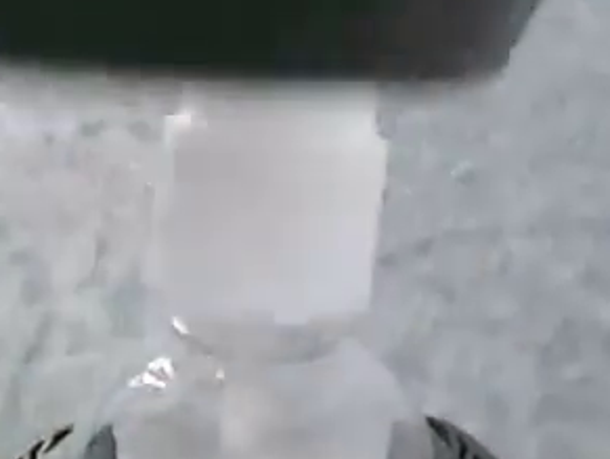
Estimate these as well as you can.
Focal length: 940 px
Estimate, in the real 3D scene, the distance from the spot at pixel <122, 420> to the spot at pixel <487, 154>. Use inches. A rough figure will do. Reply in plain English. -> Around 10 in.
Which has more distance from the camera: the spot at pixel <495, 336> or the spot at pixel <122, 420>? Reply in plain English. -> The spot at pixel <495, 336> sits farther back.
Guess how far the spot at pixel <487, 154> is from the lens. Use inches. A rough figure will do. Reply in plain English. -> It's 13 in away.
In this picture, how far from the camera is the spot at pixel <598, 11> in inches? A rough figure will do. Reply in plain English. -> Around 16 in.
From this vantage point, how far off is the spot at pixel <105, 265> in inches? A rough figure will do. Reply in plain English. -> About 12 in.
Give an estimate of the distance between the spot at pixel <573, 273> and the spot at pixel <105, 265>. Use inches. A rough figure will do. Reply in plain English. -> Roughly 6 in.
